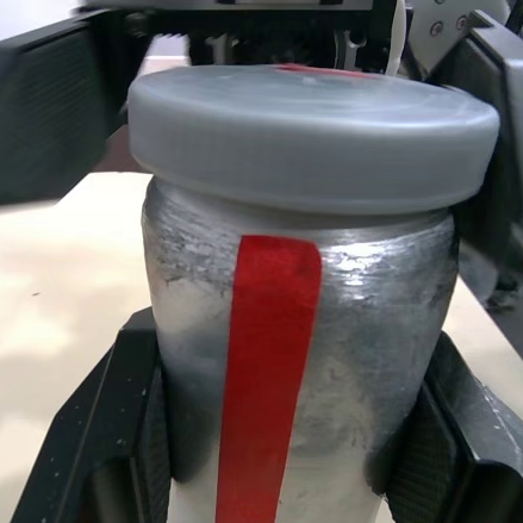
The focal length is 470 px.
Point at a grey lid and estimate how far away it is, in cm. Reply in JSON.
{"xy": [219, 142], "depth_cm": 5.4}
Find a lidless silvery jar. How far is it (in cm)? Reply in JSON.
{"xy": [344, 169], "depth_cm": 5.2}
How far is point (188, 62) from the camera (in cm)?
11.8
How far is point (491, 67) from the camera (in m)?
0.069
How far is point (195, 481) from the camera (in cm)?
7.4
